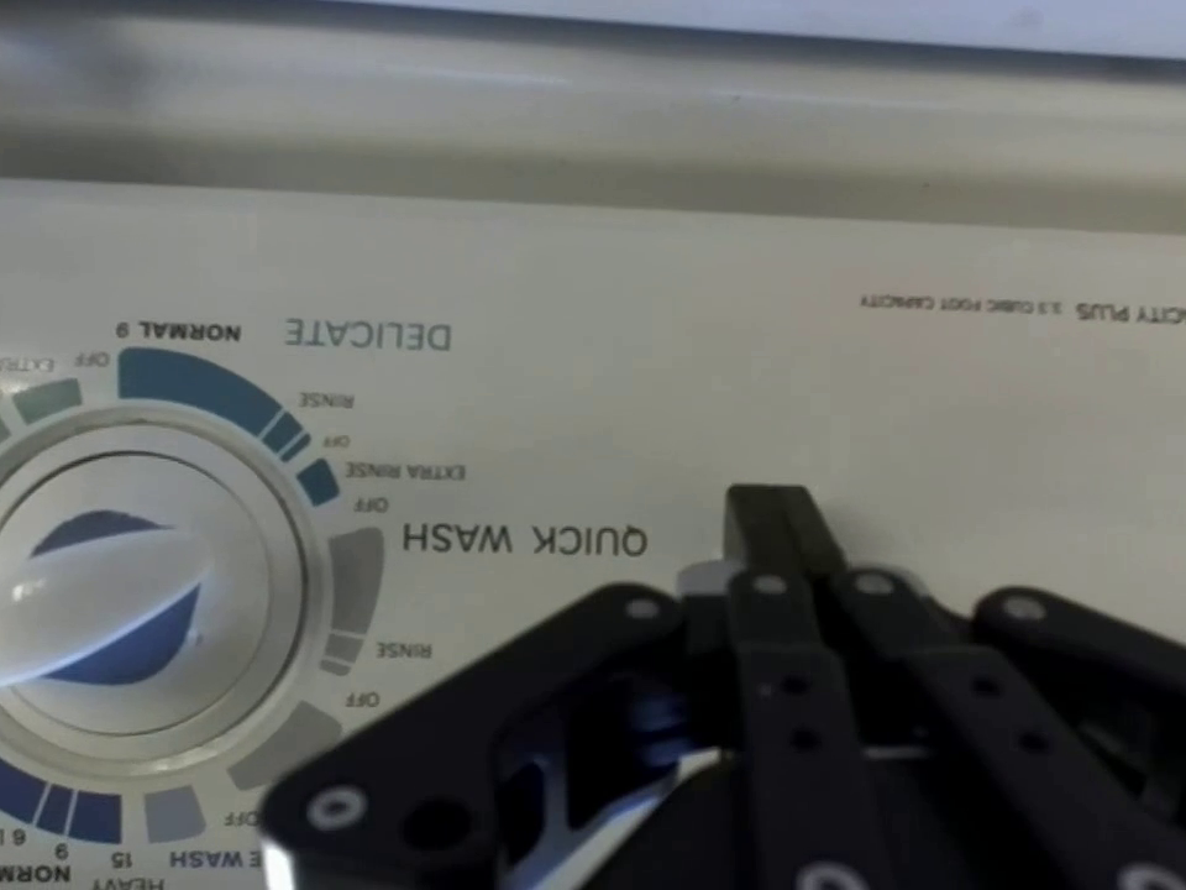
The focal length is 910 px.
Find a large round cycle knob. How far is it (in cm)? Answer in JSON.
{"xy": [99, 605], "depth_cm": 14.1}
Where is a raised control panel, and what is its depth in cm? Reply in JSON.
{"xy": [667, 309], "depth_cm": 18.4}
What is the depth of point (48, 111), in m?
0.196
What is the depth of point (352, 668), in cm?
17.2
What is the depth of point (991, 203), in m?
0.214
